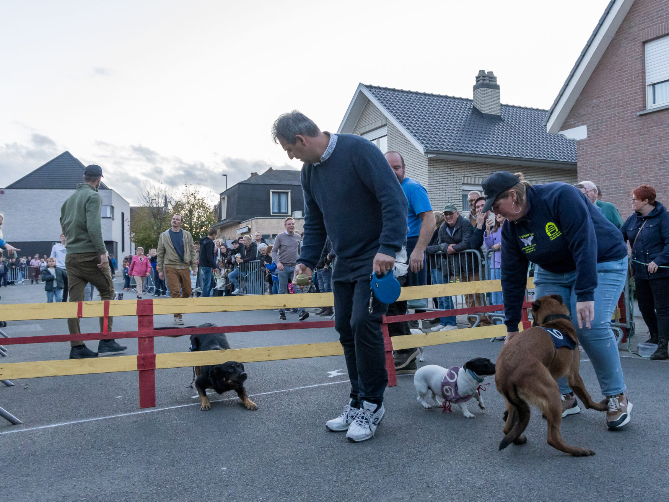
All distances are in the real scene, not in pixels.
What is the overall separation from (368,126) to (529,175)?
284 inches

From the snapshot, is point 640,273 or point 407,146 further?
point 407,146

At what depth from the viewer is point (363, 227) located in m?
4.00

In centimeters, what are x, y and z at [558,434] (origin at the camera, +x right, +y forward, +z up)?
(122, 346, -100)

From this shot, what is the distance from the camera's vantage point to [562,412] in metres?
3.88

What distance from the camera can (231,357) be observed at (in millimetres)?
5199

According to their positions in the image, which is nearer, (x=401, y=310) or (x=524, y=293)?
(x=524, y=293)

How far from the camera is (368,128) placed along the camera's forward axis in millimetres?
27547

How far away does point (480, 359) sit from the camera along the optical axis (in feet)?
14.5

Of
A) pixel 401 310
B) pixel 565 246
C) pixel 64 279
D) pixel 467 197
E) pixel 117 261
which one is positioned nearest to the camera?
pixel 565 246

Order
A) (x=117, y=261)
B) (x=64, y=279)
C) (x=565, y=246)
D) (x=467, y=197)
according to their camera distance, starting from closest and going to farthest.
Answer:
(x=565, y=246)
(x=64, y=279)
(x=467, y=197)
(x=117, y=261)

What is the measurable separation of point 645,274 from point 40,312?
6.24 metres

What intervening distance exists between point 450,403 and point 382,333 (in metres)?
0.74

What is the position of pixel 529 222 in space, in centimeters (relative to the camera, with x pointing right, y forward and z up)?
(121, 392, 17)

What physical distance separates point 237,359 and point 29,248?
202 ft

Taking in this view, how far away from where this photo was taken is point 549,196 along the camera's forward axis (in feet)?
12.6

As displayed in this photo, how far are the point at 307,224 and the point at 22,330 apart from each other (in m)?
10.0

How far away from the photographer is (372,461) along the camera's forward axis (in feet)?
11.8

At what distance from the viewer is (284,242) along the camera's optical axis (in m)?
13.8

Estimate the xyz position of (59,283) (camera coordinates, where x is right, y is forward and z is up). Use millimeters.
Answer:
(-7246, 17105, -861)

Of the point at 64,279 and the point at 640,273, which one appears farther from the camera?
the point at 64,279

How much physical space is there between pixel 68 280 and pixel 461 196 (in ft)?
59.5

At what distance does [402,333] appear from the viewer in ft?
20.8
